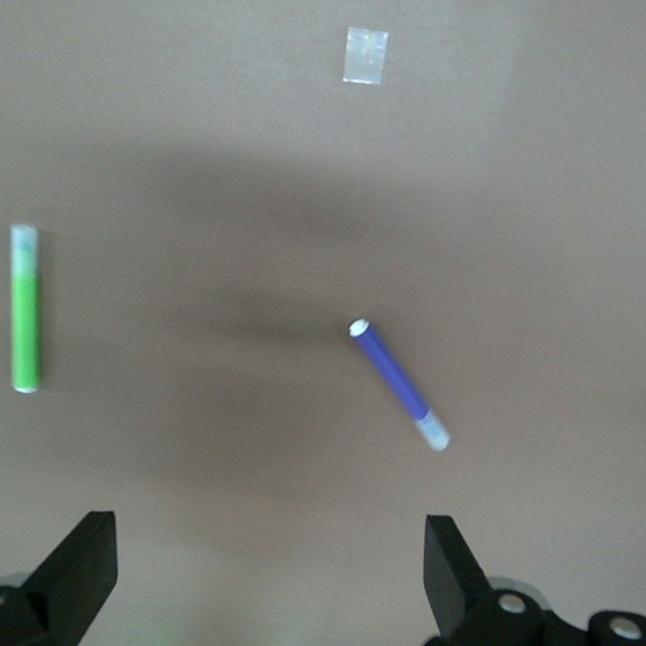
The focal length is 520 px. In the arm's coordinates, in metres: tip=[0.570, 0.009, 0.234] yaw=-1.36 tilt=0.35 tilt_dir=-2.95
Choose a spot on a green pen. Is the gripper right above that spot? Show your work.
Green pen: pixel (24, 236)
Spot straight below the gripper: (292, 277)
Offset right in the image ≈ -0.186 m
Offset up in the image ≈ 0.034 m
Image right, in the arm's axes = (cos(yaw), sin(yaw)) = (cos(-1.36), sin(-1.36)) = (0.209, -0.978)
Image up, in the arm's axes = (-sin(yaw), cos(yaw)) = (0.978, 0.209)
Move = offset right × image right + offset up × image up = -0.186 × (0.209, -0.978) + 0.034 × (0.978, 0.209) = (-0.006, 0.189) m
New position = tip + move = (0.570, 0.009) + (-0.006, 0.189) = (0.564, 0.198) m
Length of the move = √((-0.006)² + 0.189²) = 0.189 m
Lined up (within 0.02 m)? 0.189 ≥ 0.02, so no
